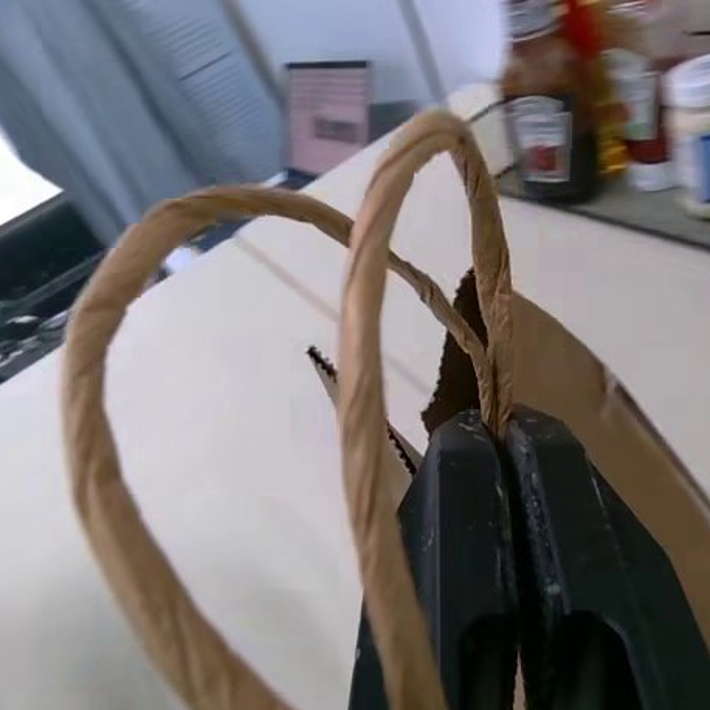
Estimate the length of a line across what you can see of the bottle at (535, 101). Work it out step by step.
Real size: about 6.8 cm
Edges: (505, 106), (591, 93)
Size in the image = sqrt((591 - 505)^2 + (106 - 93)^2) = 87 px
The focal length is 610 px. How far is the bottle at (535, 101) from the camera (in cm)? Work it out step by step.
Depth = focal length * real size / size in the image = 610 * 6.8 / 87 = 47.7 cm
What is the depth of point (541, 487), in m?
0.07
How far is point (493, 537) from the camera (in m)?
0.07
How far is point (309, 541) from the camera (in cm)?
34.6
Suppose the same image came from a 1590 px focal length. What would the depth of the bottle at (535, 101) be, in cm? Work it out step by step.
Depth = focal length * real size / size in the image = 1590 * 6.8 / 87 = 124.3 cm
